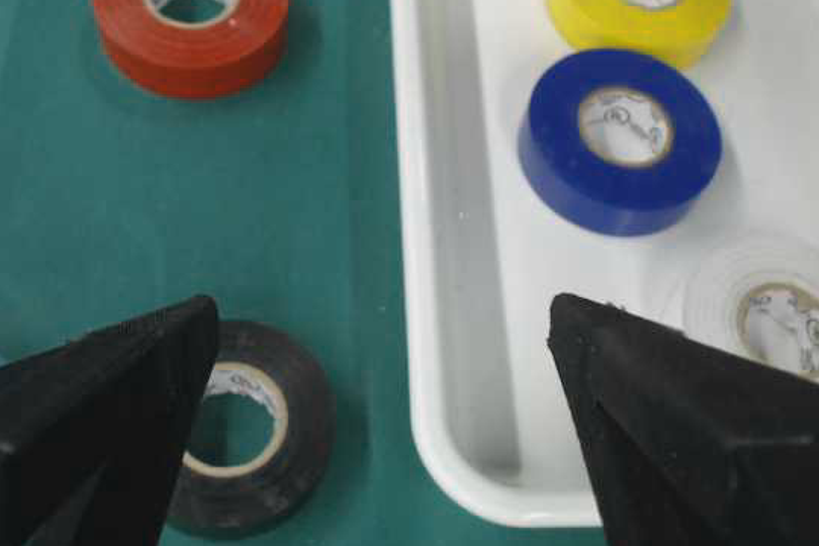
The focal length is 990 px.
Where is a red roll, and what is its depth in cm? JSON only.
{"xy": [208, 59], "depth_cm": 35.1}
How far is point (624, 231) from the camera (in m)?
0.355
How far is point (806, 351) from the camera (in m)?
0.335
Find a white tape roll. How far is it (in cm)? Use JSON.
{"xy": [771, 302], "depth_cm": 33.8}
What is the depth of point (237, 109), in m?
0.364
